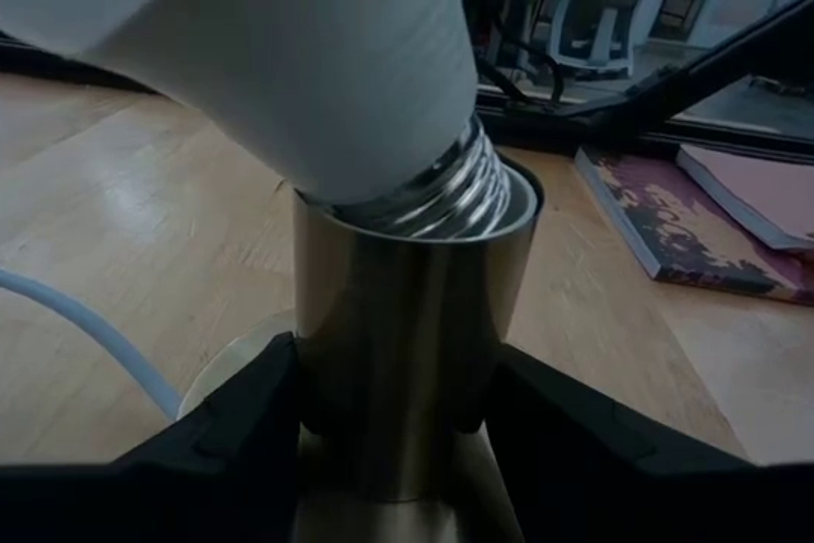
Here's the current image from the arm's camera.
In the eye-in-hand camera, the up/down gap between the gripper's aim and the brass socket cylinder located at column 406, row 302 is 29 mm up.
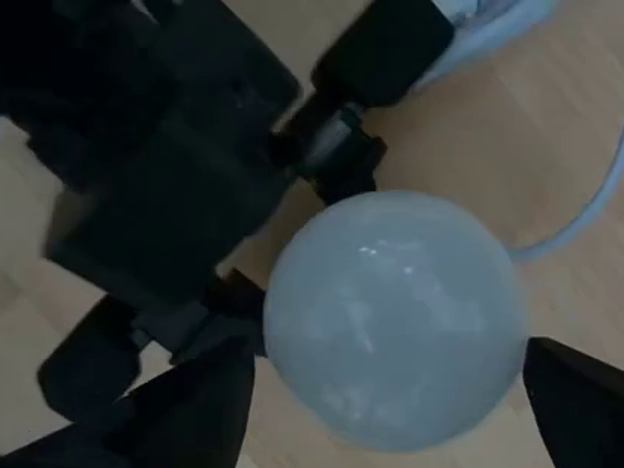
In the eye-in-hand camera, the up/down gap between the gripper's aim and the lightbulb located at column 394, row 317 is 15 mm up.
